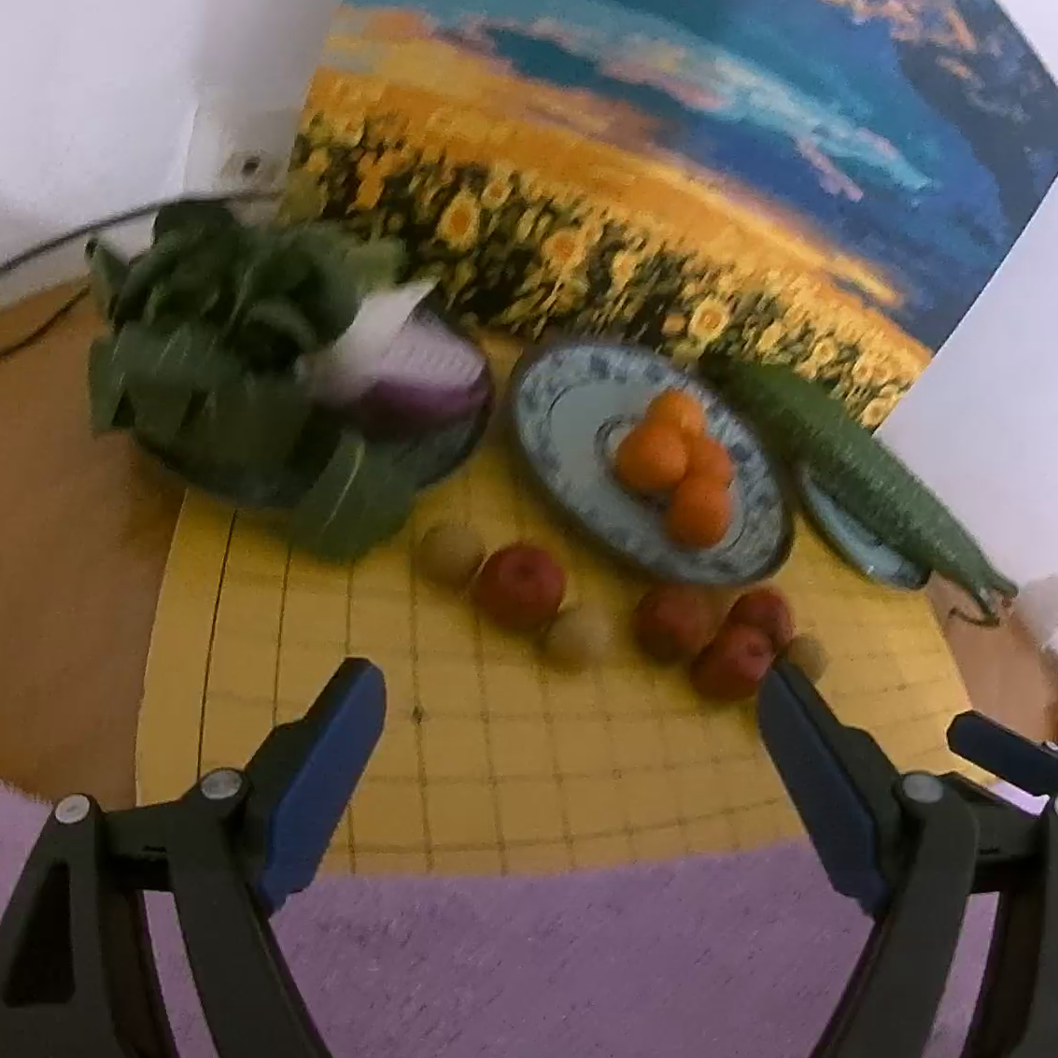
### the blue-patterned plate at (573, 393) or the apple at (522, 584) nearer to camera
The apple.

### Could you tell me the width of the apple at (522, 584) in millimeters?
Probably around 31 mm.

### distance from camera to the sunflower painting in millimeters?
Around 254 mm.

